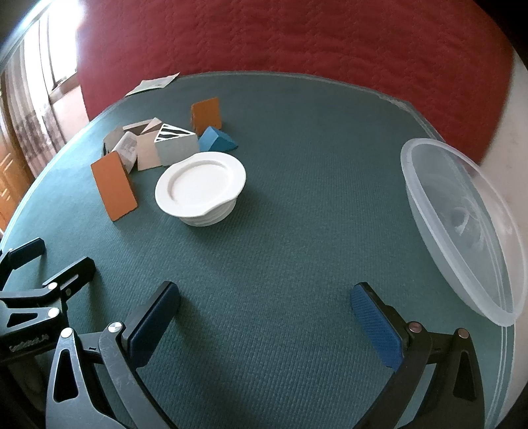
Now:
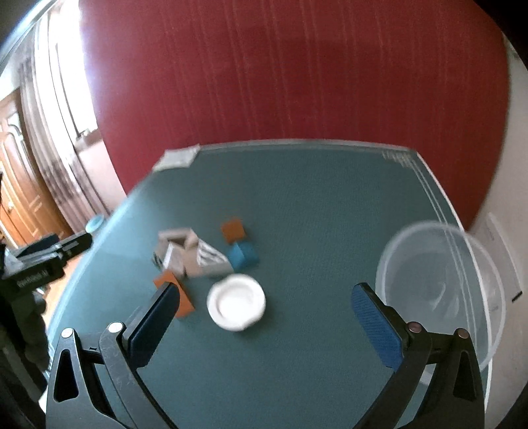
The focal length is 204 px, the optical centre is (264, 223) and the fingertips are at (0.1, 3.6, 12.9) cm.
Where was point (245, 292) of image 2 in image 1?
[216, 172]
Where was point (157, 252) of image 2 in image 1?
[108, 143]
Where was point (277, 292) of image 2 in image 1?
[256, 186]
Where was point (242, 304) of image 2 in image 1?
[208, 187]
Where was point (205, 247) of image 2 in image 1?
[167, 127]
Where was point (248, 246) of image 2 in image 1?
[224, 134]
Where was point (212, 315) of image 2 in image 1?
[160, 202]
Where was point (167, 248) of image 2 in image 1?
[121, 138]
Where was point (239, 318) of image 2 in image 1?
[201, 204]
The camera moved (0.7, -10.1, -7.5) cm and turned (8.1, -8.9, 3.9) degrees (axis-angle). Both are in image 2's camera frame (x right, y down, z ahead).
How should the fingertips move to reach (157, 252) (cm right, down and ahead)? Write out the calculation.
Match in image 1: (108, 143)
Lens distortion: too large to triangulate
Estimated depth: about 28.5 cm
Right of the camera: about -16.7 cm
Down from the camera: about 4.6 cm
From the fingertips = (right, down, depth) - fingertips = (-16.7, 4.6, 28.5) - (0.1, 3.6, 12.9) = (-16.8, 1.0, 15.6) cm
Between the fingers? no
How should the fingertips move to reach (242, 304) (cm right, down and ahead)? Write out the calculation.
Match in image 1: (208, 187)
Lens distortion: too large to triangulate
Estimated depth: about 22.5 cm
Right of the camera: about -2.7 cm
Down from the camera: about 9.6 cm
From the fingertips = (right, down, depth) - fingertips = (-2.7, 9.6, 22.5) - (0.1, 3.6, 12.9) = (-2.8, 6.0, 9.6) cm
Between the fingers? no
